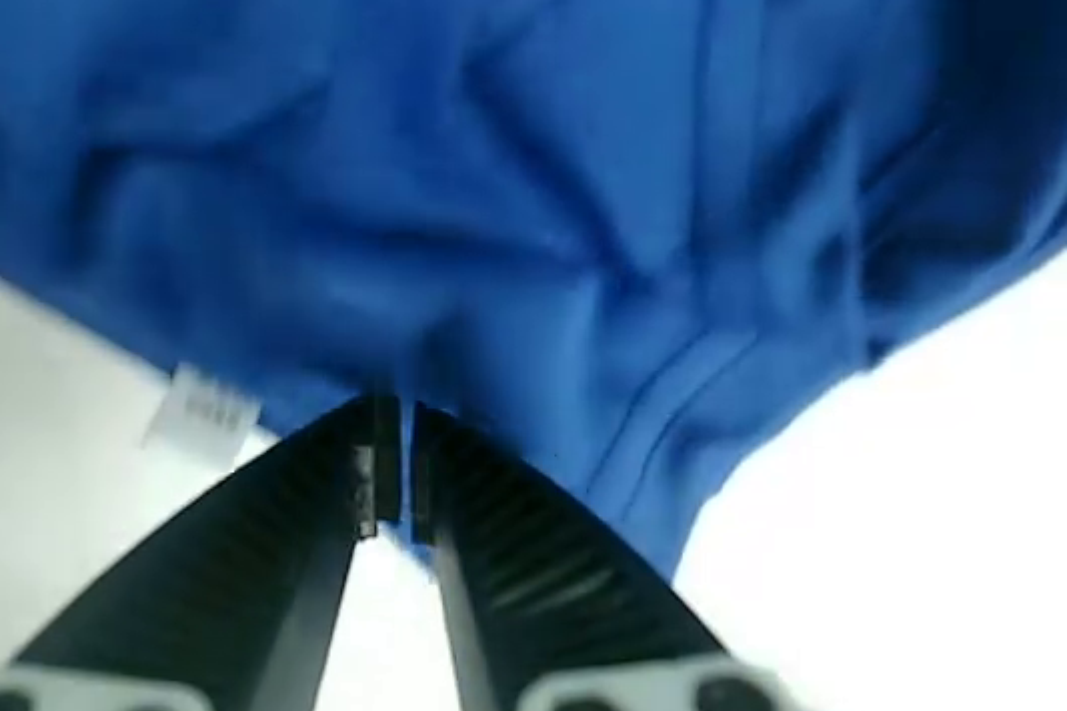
The breadth of the small white label is about 0.016 meters.
